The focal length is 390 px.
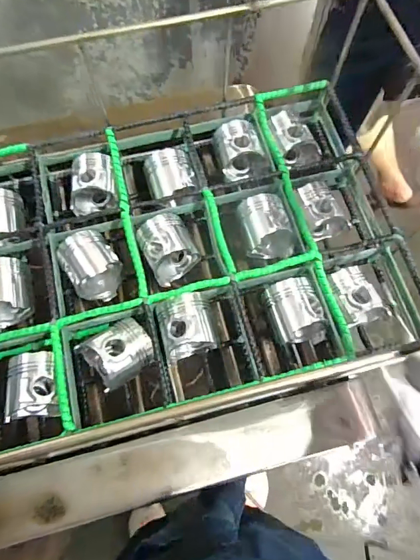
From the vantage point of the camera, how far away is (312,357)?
646mm

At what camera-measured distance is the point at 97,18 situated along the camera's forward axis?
3.415 ft

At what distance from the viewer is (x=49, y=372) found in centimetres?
55.8

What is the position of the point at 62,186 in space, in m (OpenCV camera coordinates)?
(-0.276, -0.174, 0.737)

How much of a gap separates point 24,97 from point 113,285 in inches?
26.87

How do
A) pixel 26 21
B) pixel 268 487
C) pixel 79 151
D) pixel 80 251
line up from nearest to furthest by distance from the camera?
pixel 80 251
pixel 79 151
pixel 26 21
pixel 268 487

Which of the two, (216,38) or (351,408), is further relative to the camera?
(216,38)

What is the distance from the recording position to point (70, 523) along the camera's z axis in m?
0.519

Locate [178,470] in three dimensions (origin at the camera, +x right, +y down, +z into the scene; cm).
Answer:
(-4.3, 26.1, 54.1)

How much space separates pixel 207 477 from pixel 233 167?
1.672 ft

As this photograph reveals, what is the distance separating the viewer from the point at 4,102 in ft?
3.230

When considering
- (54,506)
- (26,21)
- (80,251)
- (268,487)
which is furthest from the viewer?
(268,487)

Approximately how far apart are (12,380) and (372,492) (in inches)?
42.15

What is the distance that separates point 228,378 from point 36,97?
0.897 meters

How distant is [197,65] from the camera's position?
1218mm

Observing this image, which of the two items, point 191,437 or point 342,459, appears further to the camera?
point 342,459

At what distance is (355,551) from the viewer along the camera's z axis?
1121 millimetres

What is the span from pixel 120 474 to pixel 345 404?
0.333 metres

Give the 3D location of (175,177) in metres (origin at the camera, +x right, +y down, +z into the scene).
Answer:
(-0.058, -0.173, 0.666)

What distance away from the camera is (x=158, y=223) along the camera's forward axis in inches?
24.78

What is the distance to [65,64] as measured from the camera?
3.441 feet

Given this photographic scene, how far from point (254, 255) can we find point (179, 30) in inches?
33.86

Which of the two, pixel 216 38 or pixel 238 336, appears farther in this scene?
pixel 216 38
